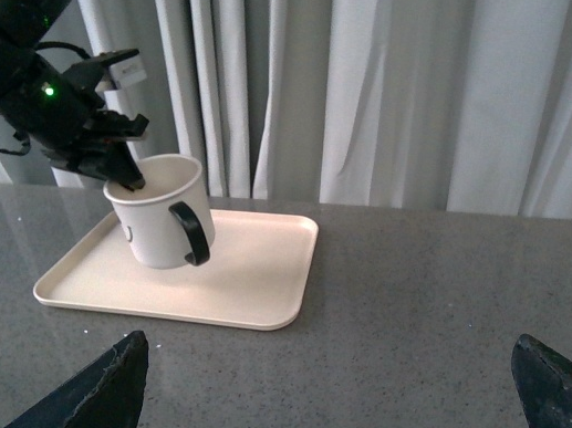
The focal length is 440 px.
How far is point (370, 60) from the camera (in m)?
0.525
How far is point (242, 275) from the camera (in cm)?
52.8
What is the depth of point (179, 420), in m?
0.361
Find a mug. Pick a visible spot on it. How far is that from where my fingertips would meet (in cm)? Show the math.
Where the fingertips would meet: pixel (329, 346), depth ≈ 10.0 cm
Mug: pixel (165, 217), depth ≈ 41.4 cm
Ahead = object depth − fingertip depth = 41.4 − 10.0 = 31.4 cm
Right of the fingertips ≈ -12.9 cm
Down from the fingertips ≈ -5.1 cm
Total distance = √(ahead² + right² + down²) = √(31.4² + (-12.9)² + (-5.1)²) = 34.3 cm
